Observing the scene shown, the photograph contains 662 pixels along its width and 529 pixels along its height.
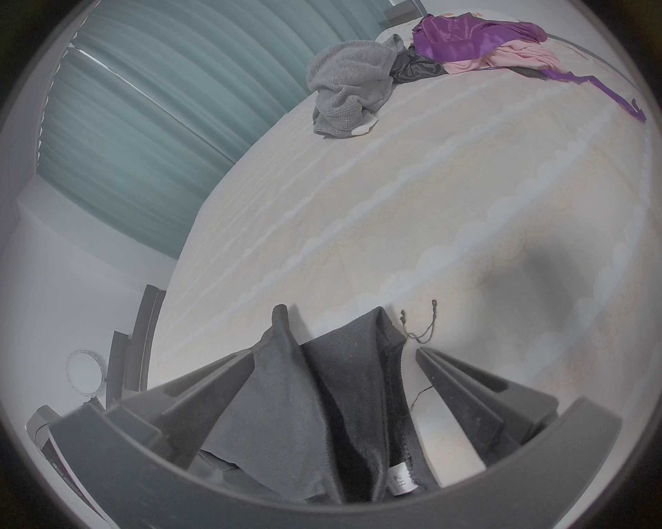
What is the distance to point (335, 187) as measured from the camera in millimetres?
187

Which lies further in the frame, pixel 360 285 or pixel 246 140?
pixel 246 140

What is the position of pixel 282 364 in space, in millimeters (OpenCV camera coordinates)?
(-35, 72, 117)

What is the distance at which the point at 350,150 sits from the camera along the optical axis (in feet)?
0.672

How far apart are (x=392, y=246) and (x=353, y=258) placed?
31 mm

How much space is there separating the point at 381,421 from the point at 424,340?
48 millimetres

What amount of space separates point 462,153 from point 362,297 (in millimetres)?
144

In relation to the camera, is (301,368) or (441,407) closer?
(441,407)

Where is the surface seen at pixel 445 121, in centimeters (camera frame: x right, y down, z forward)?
(12.0, -14.9, 13.5)

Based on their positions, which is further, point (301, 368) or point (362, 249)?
point (362, 249)

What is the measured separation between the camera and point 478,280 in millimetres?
80

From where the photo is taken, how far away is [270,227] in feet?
0.776

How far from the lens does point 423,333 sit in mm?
87

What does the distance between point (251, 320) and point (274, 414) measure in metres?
0.101

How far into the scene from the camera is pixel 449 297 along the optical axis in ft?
0.285

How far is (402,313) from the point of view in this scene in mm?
99

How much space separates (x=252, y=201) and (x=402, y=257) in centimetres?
33.2

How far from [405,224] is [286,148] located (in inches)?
15.82

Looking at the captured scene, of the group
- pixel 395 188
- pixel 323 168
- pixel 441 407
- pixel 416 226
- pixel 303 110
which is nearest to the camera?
pixel 441 407

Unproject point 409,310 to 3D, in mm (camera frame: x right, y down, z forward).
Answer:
(46, 26, 97)

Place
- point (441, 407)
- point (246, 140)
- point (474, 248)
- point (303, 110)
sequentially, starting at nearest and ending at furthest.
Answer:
point (441, 407) < point (474, 248) < point (303, 110) < point (246, 140)

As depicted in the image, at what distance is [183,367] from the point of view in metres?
0.254

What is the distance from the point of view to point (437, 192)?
115 mm
